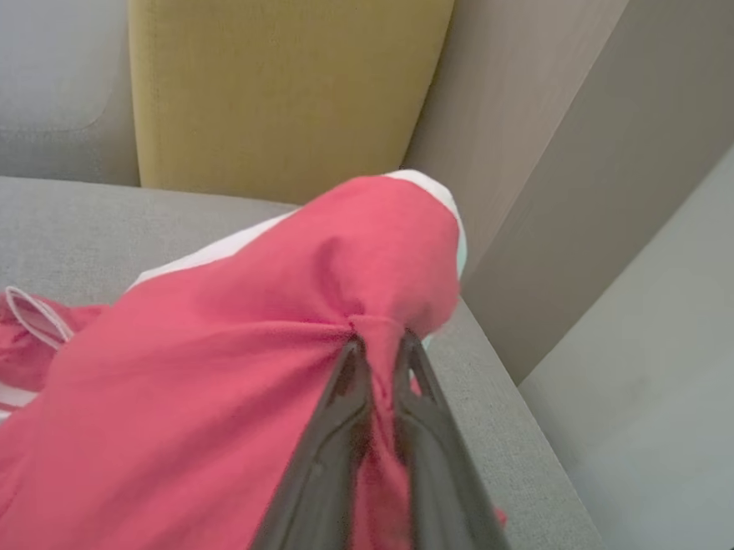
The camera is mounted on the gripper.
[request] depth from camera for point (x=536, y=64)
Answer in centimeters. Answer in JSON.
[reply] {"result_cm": 37.2}
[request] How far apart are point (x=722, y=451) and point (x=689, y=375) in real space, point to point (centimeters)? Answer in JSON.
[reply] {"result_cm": 8.7}
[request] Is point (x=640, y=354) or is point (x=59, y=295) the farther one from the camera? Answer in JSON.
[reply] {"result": "point (x=640, y=354)"}
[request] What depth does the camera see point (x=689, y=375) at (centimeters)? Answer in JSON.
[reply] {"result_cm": 45.1}
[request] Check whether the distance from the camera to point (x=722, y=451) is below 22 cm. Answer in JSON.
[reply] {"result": false}
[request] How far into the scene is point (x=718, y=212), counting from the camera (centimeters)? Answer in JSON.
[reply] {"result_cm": 43.7}
